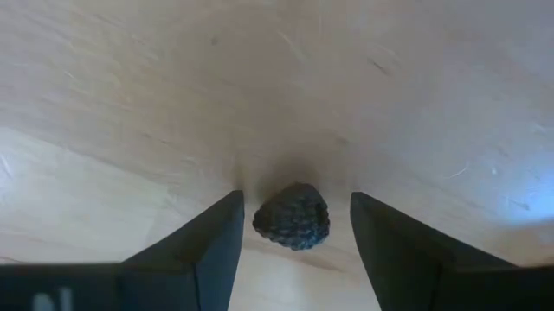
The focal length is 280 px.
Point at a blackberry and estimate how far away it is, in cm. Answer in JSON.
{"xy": [293, 215], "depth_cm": 10.1}
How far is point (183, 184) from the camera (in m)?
0.108
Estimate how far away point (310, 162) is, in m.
0.104
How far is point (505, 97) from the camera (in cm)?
9.4
